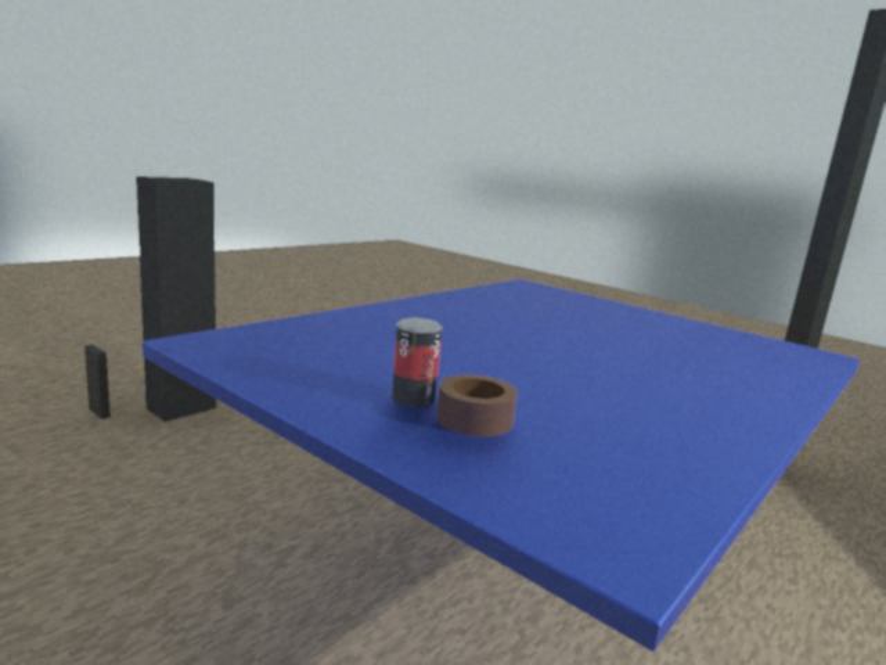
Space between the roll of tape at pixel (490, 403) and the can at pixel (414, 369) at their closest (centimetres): 1.5
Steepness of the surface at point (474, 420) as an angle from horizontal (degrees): 90
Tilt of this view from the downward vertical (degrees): 74
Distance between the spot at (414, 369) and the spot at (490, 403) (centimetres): 12.7
